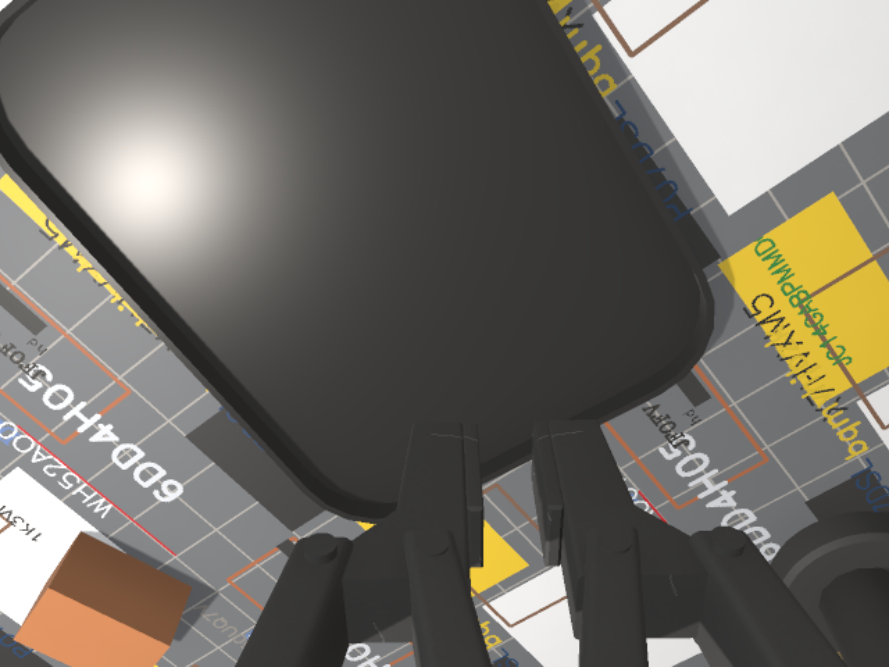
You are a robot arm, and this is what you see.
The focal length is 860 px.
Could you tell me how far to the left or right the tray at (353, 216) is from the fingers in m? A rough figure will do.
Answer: 0.05 meters to the left
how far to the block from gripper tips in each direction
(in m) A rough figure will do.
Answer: 0.19 meters to the left, then 0.27 meters down, then 0.22 meters forward
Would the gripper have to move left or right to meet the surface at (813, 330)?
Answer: right
